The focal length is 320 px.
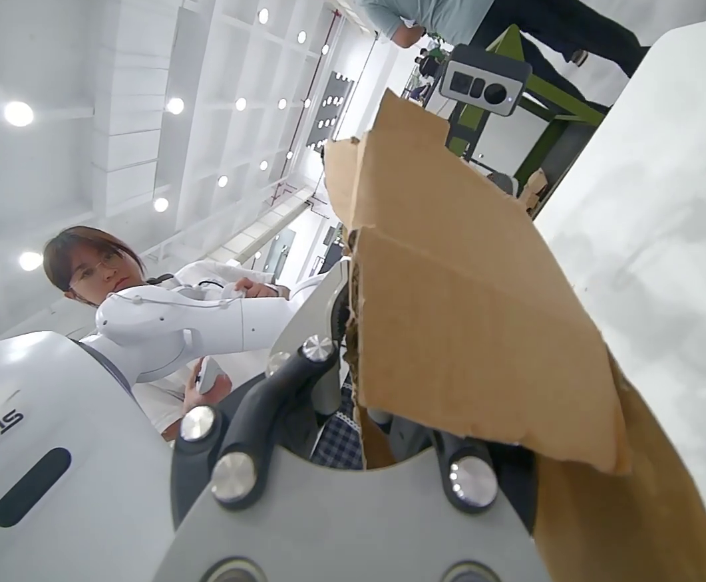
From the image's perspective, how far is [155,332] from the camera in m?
0.473

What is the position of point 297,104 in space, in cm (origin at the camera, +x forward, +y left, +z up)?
(610.4, 116.2, 382.6)

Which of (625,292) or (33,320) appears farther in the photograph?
(33,320)

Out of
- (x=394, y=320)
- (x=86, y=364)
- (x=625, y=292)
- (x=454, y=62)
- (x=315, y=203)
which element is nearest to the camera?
(x=394, y=320)

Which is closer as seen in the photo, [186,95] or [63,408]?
[63,408]

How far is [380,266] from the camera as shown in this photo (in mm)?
75

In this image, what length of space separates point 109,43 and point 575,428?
4768 mm

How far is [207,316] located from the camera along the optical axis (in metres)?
0.511

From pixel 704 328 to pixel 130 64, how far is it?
4869mm

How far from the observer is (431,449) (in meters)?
0.067

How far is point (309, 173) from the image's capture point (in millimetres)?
6609

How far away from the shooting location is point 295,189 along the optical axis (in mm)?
6692

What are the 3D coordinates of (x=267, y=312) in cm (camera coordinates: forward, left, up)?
(54.5, 14.4, -3.3)

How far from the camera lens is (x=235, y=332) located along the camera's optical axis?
1.734ft

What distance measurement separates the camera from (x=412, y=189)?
9.9cm

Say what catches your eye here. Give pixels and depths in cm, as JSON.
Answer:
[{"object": "cardboard", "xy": [471, 321], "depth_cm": 7.6}]

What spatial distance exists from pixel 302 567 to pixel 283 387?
1.40 inches

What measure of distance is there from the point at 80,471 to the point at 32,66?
4.273 meters
